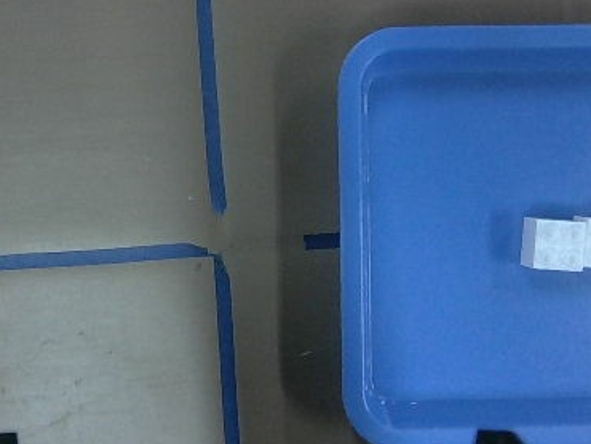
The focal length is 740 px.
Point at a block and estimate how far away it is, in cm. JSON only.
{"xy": [551, 243], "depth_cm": 47.2}
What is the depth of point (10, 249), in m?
0.49
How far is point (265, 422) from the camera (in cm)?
49.5
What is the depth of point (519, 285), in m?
0.49
